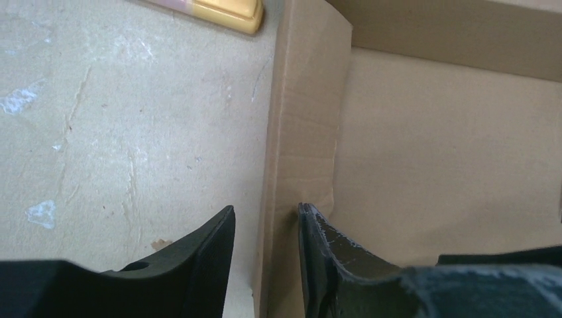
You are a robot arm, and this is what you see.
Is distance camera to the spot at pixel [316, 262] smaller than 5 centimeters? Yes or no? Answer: no
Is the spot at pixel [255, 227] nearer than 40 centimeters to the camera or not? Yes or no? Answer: yes
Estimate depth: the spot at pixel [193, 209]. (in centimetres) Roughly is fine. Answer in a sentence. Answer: The camera depth at the spot at pixel [193, 209] is 19 centimeters.
